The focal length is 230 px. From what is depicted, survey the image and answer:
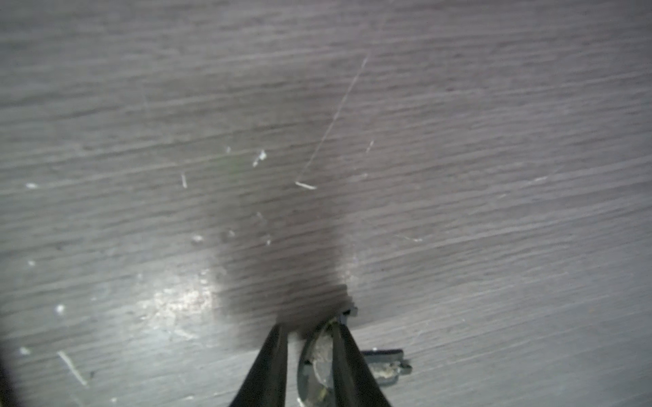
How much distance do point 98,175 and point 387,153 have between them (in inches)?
3.69

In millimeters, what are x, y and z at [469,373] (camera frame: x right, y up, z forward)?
(85, -85, 124)

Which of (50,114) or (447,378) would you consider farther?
(447,378)

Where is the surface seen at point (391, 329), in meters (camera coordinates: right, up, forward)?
(0.036, -0.054, 0.106)

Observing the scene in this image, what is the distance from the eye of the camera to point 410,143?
3.30 inches

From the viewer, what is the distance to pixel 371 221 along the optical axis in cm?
8.9

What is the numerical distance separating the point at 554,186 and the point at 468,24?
0.077 m

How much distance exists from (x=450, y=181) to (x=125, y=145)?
11.3cm

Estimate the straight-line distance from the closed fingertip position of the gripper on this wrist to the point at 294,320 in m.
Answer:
0.010

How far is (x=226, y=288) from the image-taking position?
8.6cm

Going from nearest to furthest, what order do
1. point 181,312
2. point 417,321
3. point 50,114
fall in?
point 50,114, point 181,312, point 417,321

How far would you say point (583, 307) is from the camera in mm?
125

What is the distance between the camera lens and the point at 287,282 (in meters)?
0.090

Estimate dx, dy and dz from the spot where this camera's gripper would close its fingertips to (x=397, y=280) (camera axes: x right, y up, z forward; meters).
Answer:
(0.036, 0.020, 0.004)

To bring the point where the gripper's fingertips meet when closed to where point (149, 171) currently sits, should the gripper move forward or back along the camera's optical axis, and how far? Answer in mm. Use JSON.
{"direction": "back", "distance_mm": 24}

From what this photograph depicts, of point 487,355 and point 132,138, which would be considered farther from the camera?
point 487,355

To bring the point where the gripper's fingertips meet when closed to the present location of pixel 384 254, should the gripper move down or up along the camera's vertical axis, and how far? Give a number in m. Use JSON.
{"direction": "up", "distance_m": 0.031}

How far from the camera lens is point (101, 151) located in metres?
0.068

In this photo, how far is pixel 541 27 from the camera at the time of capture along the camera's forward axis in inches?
3.19

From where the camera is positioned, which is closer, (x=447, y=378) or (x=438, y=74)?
(x=438, y=74)

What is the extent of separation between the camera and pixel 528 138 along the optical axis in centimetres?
9.2

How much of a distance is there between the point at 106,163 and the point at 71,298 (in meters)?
0.046

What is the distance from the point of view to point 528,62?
8.3 cm

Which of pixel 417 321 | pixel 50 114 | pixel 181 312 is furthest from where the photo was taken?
pixel 417 321

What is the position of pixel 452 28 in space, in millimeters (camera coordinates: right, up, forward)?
(46, 55, 76)

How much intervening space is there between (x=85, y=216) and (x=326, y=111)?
0.271 feet

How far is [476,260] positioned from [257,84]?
11.4cm
